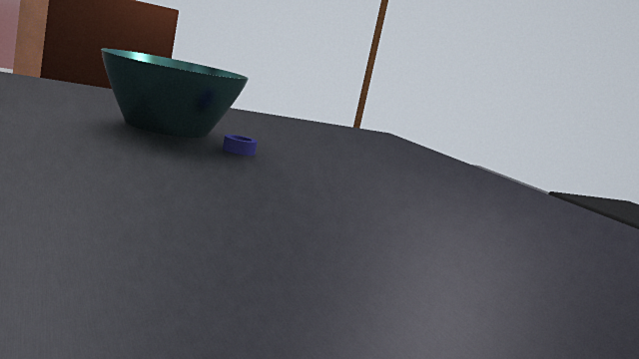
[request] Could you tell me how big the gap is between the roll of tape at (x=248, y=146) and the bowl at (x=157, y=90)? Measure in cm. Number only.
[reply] 4.0
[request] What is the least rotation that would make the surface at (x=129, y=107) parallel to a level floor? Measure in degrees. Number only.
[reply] 61
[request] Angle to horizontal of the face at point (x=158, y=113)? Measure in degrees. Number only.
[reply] 62
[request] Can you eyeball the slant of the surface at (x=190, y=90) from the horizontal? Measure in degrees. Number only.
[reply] 67
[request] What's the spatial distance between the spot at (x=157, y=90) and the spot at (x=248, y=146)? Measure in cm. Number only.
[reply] 14.5
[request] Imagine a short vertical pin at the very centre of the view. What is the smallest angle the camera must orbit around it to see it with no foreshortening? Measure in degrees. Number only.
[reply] 11
